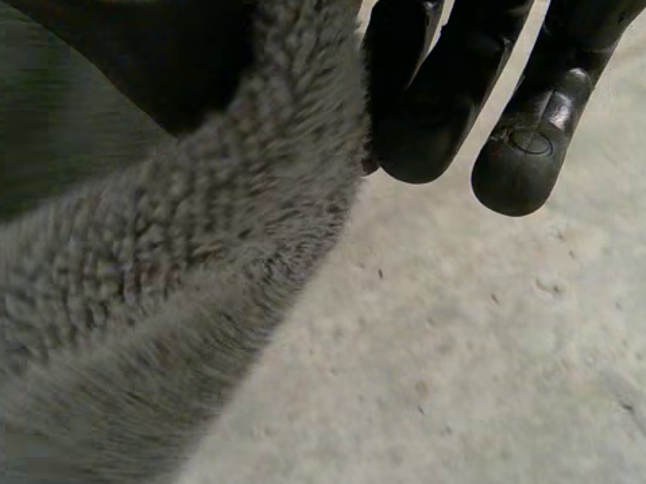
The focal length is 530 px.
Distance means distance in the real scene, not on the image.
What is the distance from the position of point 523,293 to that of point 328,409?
23.6 cm

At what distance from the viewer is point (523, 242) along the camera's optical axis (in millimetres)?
567

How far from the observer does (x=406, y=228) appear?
1.966ft

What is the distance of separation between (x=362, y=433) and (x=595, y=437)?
222 millimetres

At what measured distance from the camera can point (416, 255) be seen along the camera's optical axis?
58.7 cm

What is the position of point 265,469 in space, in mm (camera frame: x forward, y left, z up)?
(551, 58, -230)

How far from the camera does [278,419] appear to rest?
56.4cm

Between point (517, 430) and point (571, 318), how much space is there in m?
0.124

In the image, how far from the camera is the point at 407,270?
58.4 centimetres

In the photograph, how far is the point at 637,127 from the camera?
582 mm

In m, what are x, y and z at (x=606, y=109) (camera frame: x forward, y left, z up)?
(0.595, -0.330, 0.154)

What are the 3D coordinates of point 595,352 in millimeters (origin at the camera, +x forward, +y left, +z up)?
(518, -270, -109)

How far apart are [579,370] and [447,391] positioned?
0.429 ft

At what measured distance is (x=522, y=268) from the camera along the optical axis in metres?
0.558

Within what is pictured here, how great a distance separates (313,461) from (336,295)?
0.557 ft

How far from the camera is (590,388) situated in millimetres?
508

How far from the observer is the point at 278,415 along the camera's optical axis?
0.565 meters

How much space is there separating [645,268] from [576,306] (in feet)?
0.270
